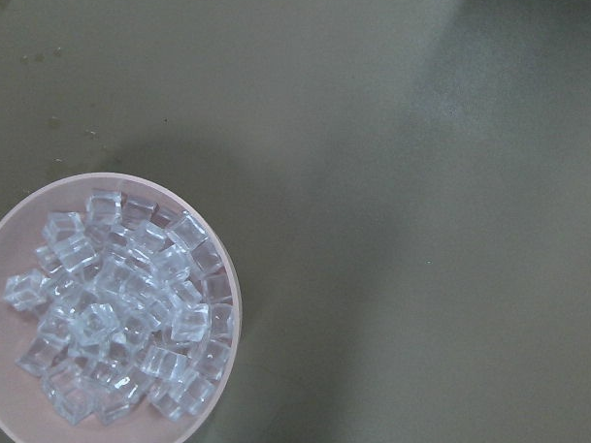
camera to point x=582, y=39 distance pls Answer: About 36.4 centimetres
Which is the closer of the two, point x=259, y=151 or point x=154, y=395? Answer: Point x=154, y=395
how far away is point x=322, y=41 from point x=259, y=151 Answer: About 11.3 centimetres
